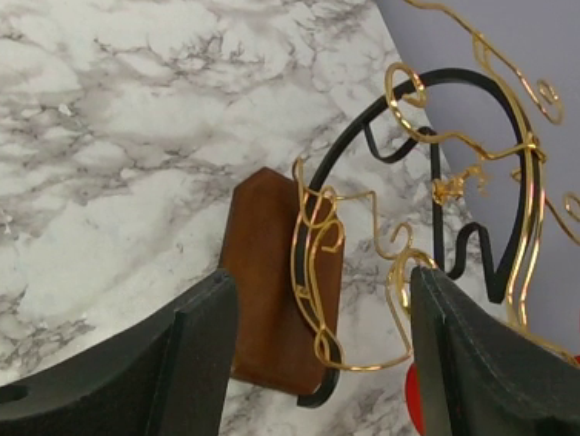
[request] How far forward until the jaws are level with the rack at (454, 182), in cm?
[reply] 22.8 centimeters.
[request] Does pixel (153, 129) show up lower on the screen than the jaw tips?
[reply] No.
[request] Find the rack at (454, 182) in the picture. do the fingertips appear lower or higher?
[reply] Lower.
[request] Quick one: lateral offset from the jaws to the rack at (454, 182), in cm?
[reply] 8.8 centimeters right.
